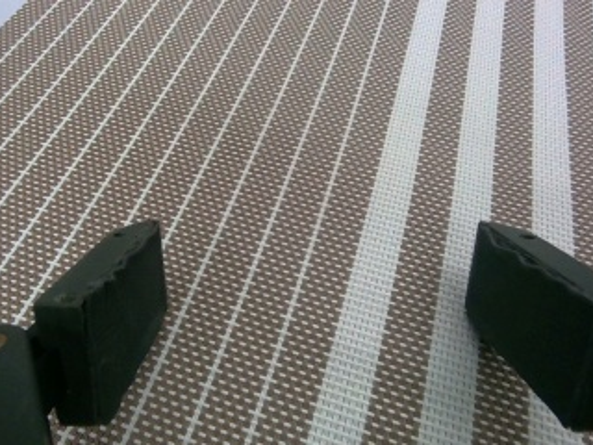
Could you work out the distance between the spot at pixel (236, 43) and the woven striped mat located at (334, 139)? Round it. Looks like 6 centimetres.
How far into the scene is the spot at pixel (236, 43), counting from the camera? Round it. I'd estimate 15 centimetres.
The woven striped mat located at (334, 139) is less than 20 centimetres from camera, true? Yes.
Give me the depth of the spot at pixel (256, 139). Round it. 13 centimetres or so.
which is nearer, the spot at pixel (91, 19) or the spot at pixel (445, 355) The spot at pixel (445, 355), it seems.
